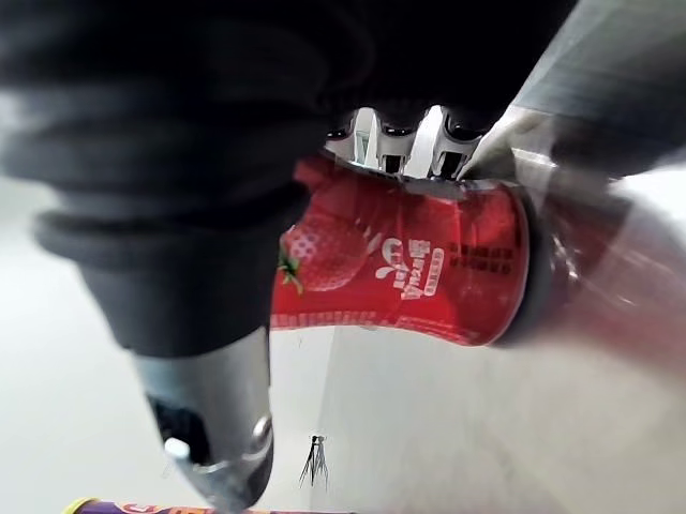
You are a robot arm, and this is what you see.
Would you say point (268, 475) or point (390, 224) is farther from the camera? point (390, 224)
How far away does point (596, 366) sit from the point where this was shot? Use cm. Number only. 9.6
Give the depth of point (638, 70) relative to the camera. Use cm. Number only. 8.8
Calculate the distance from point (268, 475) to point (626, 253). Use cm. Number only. 11.5
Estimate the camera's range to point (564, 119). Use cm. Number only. 11.3
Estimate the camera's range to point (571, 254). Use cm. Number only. 10.8
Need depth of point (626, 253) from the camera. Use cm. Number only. 8.9
